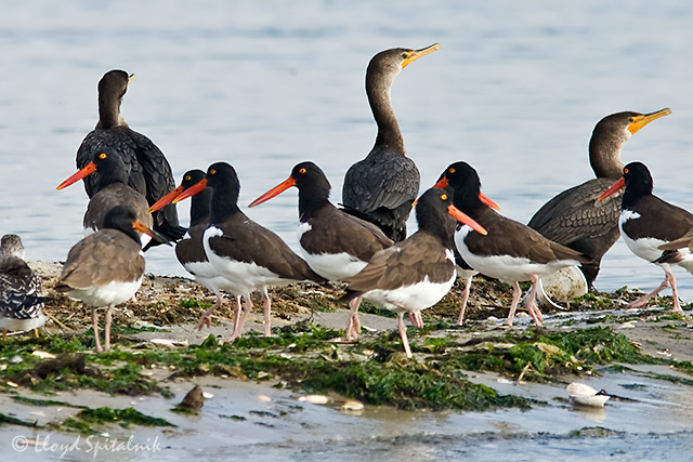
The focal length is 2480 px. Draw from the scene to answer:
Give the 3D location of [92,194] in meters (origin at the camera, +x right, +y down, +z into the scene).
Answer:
(-2.63, -0.38, 25.75)

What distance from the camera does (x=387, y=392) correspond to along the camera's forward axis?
13.6 meters

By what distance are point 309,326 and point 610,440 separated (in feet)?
21.3

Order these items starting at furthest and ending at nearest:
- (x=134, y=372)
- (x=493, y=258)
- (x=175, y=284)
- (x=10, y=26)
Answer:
1. (x=10, y=26)
2. (x=175, y=284)
3. (x=493, y=258)
4. (x=134, y=372)

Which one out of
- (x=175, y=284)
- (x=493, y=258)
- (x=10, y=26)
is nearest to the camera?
(x=493, y=258)

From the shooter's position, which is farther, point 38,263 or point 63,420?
point 38,263

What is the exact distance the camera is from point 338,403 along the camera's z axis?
44.0ft

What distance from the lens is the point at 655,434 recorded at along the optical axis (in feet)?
43.9

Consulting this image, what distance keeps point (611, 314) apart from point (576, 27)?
41.3 m

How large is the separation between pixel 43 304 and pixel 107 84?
10110 millimetres

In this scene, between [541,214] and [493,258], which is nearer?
[493,258]

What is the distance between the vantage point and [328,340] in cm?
1686

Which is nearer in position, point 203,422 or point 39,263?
point 203,422

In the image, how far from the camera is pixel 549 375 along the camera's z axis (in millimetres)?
15156

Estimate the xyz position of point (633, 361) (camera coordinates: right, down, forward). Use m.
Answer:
(1.89, 0.86, 16.36)

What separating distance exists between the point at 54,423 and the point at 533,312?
803cm

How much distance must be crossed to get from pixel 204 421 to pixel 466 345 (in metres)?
4.12

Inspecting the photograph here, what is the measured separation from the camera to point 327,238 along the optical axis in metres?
18.1

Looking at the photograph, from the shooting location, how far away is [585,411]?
45.9 ft

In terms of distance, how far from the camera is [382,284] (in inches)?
593

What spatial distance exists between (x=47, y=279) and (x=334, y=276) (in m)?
4.33

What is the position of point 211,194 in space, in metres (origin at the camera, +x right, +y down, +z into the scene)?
(-1.11, -0.30, 20.53)

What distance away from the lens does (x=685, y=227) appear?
21.4 m
